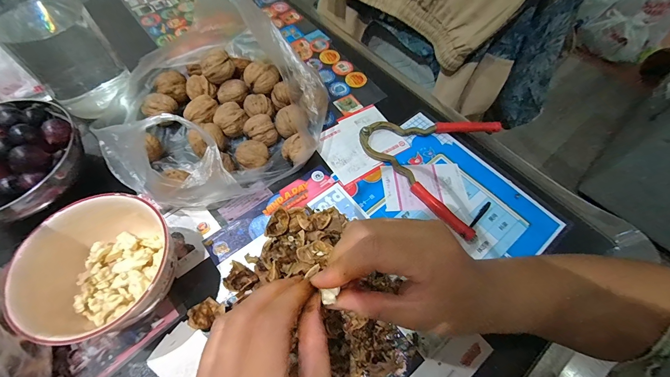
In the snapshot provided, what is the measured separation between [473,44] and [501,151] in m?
0.255

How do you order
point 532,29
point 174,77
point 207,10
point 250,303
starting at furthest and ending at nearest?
point 532,29, point 174,77, point 207,10, point 250,303

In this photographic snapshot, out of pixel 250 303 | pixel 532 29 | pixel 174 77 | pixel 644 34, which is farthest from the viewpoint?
pixel 644 34

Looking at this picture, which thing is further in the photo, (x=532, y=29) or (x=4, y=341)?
(x=532, y=29)

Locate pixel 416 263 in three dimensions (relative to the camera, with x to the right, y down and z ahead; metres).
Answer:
(0.041, 0.037, 0.150)

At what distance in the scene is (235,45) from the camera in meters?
0.380

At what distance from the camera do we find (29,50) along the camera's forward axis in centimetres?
31.1

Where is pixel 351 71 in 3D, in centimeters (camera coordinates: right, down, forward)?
(2.4, -17.1, 44.1)

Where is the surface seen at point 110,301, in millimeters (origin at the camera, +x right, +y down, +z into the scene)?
(-189, 95, 253)

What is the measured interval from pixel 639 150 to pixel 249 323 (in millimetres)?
1490

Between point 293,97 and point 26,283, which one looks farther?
point 293,97

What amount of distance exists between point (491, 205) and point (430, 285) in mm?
229

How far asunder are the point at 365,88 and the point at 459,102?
0.310 meters

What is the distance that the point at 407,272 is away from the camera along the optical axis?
0.150 m

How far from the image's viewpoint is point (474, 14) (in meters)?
0.540

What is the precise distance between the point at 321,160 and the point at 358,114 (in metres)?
0.090

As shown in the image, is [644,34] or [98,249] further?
[644,34]

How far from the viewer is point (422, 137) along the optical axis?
38.2 centimetres

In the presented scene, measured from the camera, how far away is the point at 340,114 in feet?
1.315

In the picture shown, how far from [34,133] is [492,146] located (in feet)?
1.639

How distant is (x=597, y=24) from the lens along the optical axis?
1813mm

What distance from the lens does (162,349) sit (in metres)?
0.262

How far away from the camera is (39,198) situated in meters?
0.289
